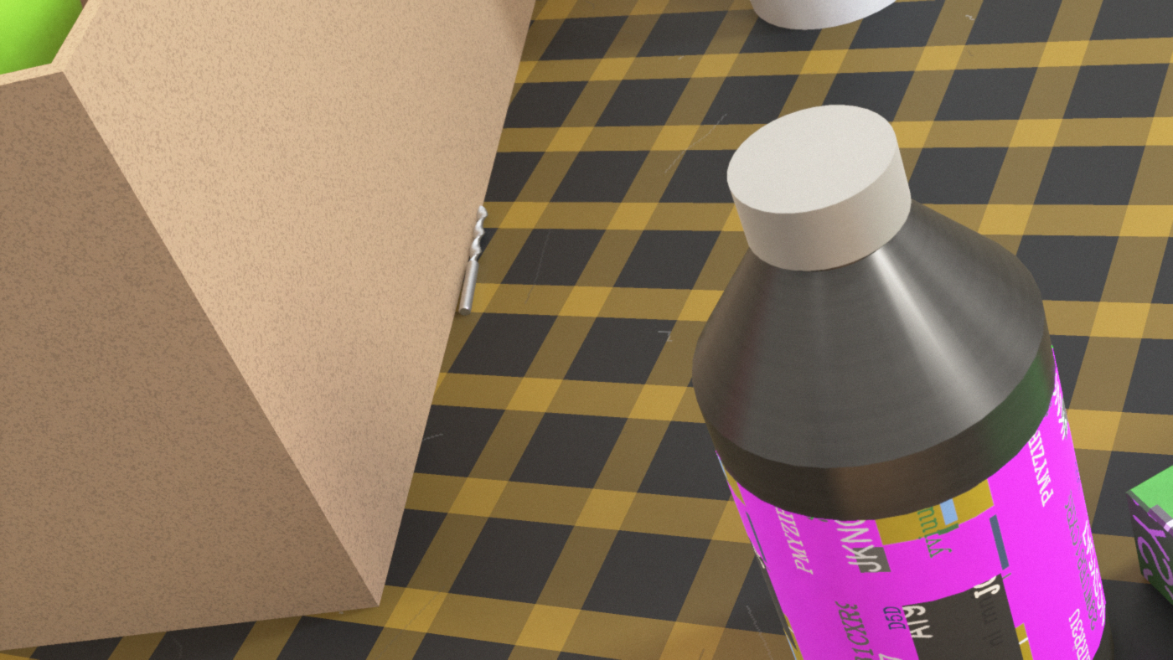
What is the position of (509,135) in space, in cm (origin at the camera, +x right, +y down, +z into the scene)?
(-2.6, -6.6, 62.5)

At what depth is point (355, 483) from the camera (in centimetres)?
47.5

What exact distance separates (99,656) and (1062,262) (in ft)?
0.914

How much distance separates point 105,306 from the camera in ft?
1.364

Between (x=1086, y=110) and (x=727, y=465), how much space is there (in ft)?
0.787

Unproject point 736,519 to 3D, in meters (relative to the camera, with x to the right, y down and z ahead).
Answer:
(0.037, 0.047, 0.460)

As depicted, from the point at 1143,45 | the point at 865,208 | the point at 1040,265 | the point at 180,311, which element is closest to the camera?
the point at 865,208

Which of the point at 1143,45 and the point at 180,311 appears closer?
the point at 180,311

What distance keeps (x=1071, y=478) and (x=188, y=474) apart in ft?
0.699

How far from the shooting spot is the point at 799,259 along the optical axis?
318 mm

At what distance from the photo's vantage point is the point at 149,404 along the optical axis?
0.436m

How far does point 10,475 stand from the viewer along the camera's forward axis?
0.459 meters

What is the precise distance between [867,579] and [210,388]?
16.7cm

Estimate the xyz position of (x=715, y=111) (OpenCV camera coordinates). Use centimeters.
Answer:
(4.2, -7.1, 59.7)

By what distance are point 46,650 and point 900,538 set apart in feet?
0.886

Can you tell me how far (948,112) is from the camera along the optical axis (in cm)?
55.8

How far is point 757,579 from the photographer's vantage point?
44.4 centimetres

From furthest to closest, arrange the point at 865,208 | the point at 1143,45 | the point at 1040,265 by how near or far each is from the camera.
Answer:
the point at 1143,45 > the point at 1040,265 > the point at 865,208

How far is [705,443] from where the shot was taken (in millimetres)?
484

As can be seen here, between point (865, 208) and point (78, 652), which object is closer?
point (865, 208)

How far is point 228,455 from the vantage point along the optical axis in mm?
444

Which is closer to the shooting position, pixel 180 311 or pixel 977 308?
pixel 977 308

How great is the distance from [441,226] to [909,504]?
0.855ft
